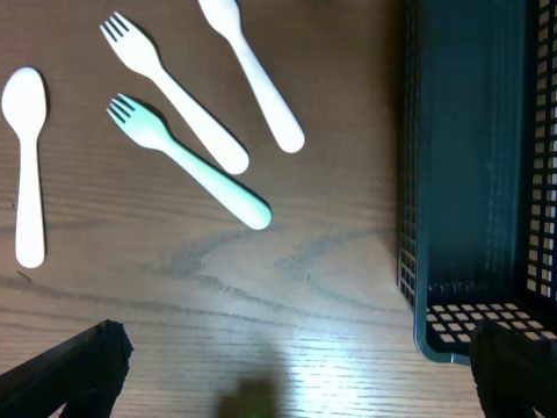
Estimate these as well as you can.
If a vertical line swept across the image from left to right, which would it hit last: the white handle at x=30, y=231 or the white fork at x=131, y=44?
the white fork

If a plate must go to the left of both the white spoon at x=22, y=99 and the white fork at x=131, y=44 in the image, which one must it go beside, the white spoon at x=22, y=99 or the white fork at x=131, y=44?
the white spoon

